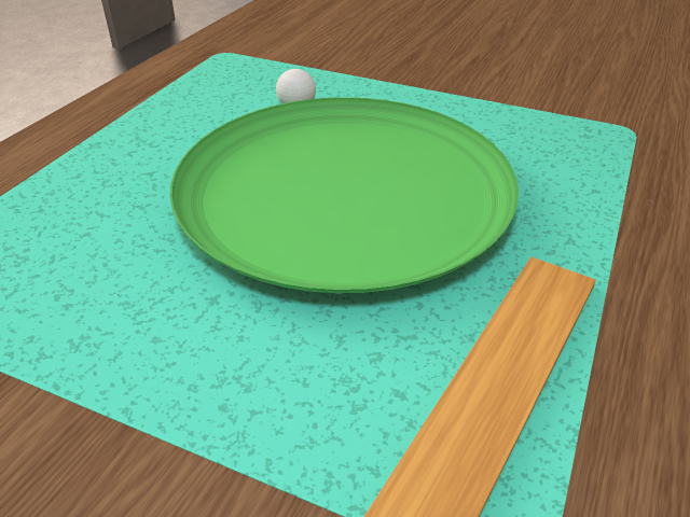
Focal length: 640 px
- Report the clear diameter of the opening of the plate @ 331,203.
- 0.198 metres
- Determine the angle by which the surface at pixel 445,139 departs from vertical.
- 67 degrees
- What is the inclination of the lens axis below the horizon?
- 40 degrees
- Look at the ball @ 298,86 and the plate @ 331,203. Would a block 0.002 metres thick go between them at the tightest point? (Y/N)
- Y
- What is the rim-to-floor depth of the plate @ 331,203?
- 0.011 metres
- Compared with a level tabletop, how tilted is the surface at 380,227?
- 0 degrees
